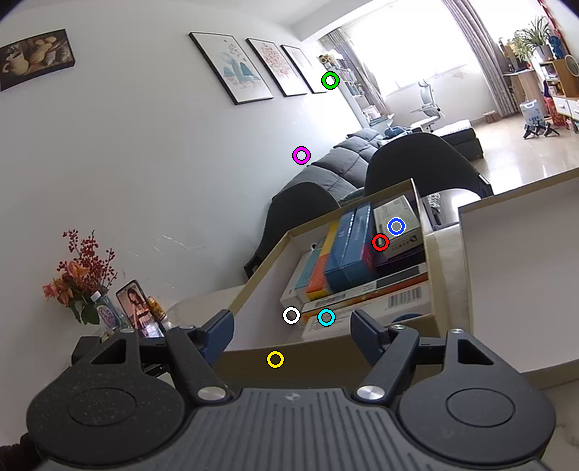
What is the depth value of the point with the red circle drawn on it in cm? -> 29.2 centimetres.
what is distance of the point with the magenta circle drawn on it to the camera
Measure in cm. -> 198.5 centimetres.
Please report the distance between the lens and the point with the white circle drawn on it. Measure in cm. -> 40.6 centimetres.
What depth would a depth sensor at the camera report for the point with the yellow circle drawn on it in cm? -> 22.0 centimetres.
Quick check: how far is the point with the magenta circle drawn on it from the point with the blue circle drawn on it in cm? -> 182.6 centimetres.
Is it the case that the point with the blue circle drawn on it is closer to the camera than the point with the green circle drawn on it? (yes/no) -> Yes.
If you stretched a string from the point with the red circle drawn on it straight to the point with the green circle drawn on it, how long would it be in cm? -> 361.7 centimetres.
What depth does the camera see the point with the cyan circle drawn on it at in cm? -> 26.8 centimetres.
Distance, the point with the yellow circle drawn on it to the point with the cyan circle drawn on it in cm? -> 7.3 centimetres.
